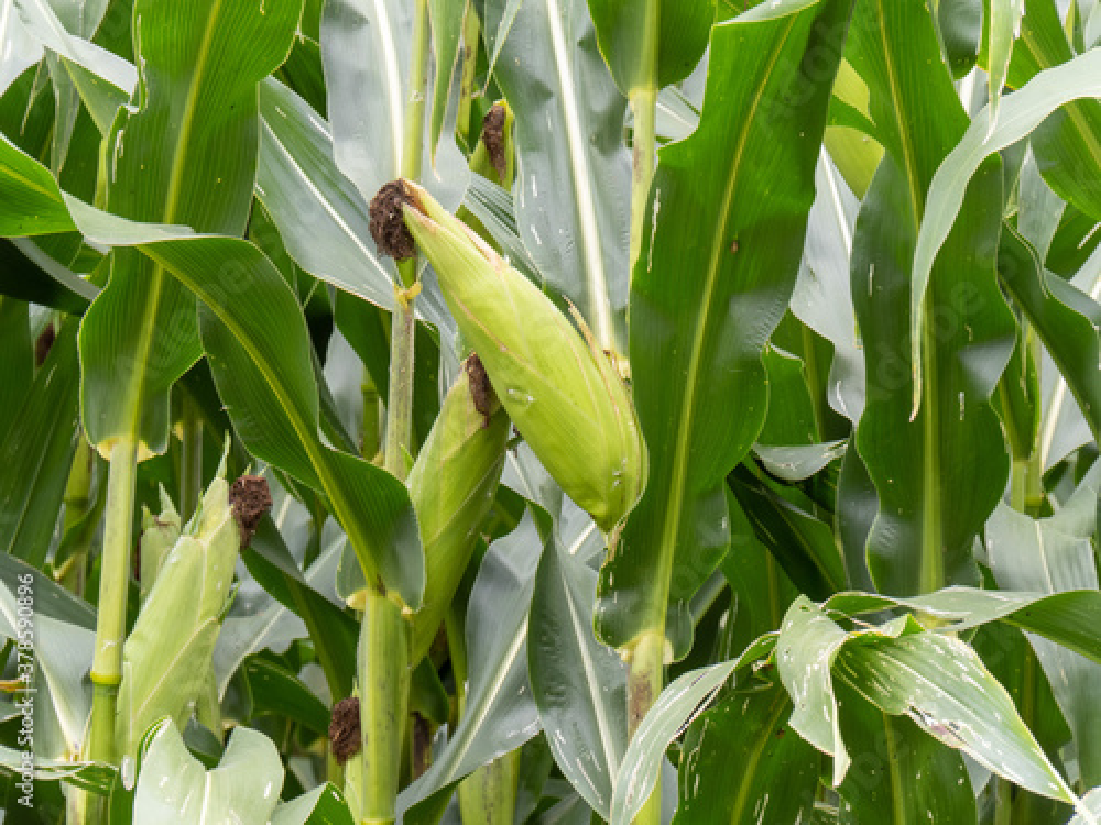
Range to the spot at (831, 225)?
Around 1394 millimetres

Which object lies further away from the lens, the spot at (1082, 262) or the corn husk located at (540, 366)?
The spot at (1082, 262)

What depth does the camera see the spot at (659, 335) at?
Around 1054 millimetres

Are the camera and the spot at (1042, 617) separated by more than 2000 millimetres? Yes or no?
No

